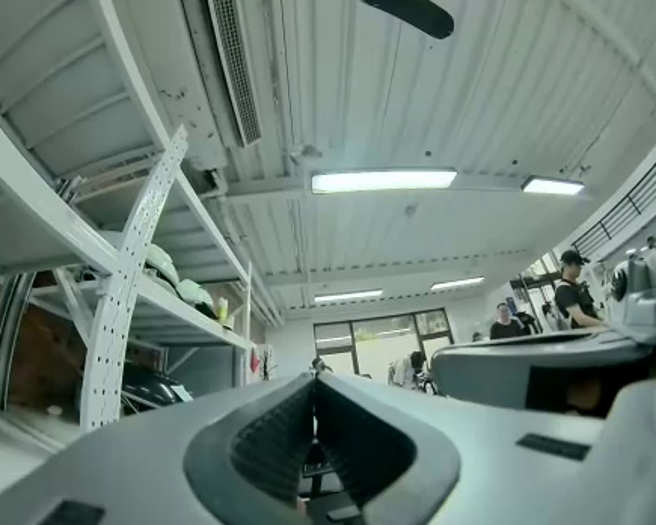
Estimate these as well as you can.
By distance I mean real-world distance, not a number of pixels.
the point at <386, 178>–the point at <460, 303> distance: 5.17 m.
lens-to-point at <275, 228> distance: 2.67 m.
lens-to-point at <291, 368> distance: 4.61 m.
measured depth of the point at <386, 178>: 1.65 m.
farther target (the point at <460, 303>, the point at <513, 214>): The point at <460, 303>.
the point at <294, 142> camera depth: 1.71 m.
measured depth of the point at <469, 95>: 1.44 m.
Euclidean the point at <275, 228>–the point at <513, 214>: 3.52 m.
